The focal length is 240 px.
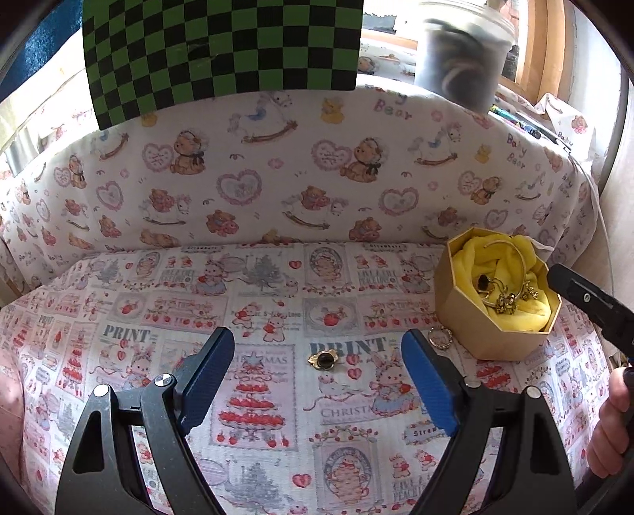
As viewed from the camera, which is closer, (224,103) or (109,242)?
(224,103)

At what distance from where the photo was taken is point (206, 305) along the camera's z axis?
0.576 ft

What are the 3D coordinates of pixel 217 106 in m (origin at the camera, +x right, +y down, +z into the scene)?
(-0.065, -0.105, 0.127)

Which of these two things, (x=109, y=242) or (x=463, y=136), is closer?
(x=463, y=136)

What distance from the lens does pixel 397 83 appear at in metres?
0.146

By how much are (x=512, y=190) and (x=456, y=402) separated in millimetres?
231

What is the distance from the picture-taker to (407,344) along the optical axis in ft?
0.339

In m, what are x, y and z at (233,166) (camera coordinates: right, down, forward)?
(-0.061, -0.073, 0.165)

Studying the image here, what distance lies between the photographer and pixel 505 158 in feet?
0.502

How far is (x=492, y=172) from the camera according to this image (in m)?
0.169

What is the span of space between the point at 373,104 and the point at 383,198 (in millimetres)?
81

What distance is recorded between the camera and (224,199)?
18.5 cm

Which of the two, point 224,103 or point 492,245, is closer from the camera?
point 224,103

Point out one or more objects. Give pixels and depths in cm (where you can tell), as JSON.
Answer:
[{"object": "little ring", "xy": [440, 340]}, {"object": "printed cloth", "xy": [277, 456], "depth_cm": 10.9}, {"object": "dark stone", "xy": [323, 359], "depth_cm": 15.2}]

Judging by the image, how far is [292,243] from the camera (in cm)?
22.4

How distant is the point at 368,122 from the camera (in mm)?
145

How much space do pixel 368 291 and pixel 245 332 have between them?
0.331ft

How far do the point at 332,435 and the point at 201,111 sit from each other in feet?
0.735
